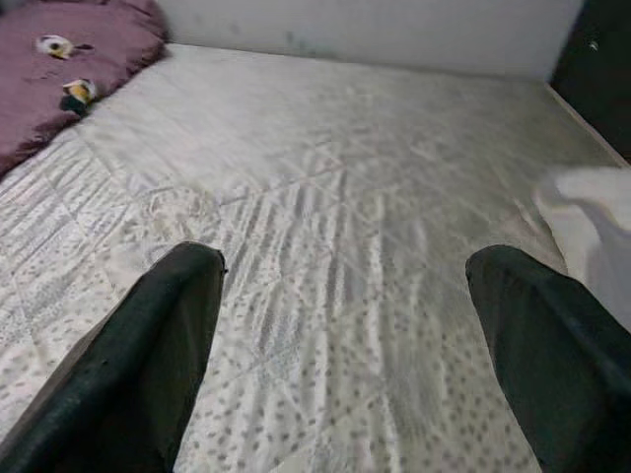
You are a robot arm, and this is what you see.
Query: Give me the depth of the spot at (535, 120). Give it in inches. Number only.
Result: 41
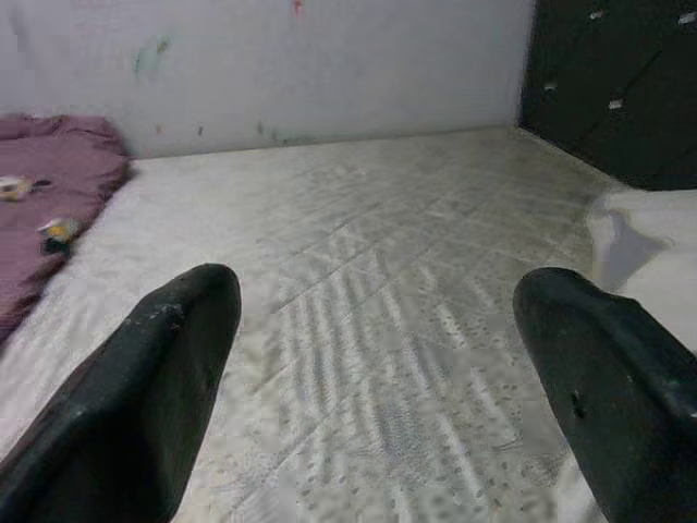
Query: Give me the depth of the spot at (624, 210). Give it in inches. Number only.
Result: 27
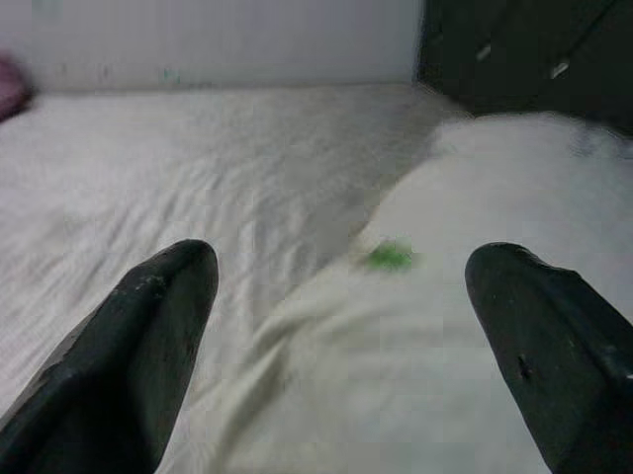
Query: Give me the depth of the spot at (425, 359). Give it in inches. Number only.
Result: 10
